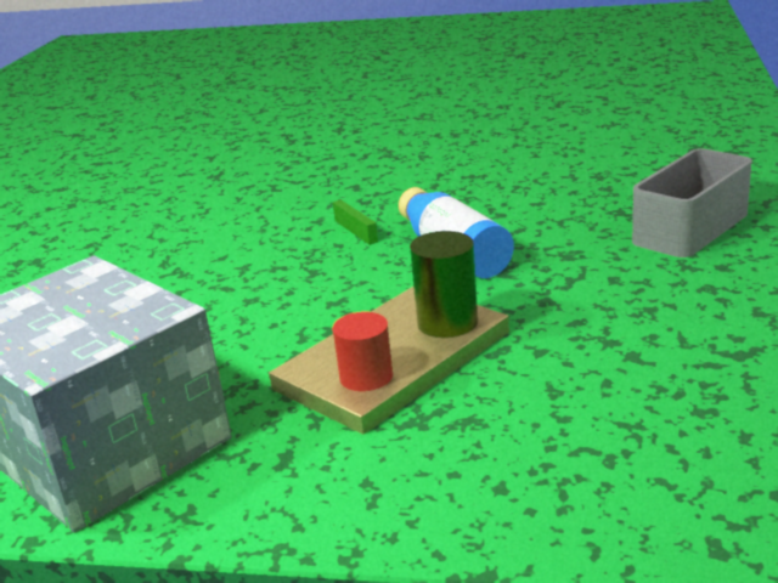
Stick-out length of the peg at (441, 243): 64 millimetres
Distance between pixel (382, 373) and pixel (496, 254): 198 millimetres
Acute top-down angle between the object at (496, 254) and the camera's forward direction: 25°
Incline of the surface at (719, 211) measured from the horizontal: 90°
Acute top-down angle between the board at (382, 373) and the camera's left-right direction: 47°
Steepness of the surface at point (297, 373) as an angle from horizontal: 0°
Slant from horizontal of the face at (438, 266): 90°
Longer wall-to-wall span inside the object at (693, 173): 106 millimetres
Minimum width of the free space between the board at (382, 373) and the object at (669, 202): 175 millimetres
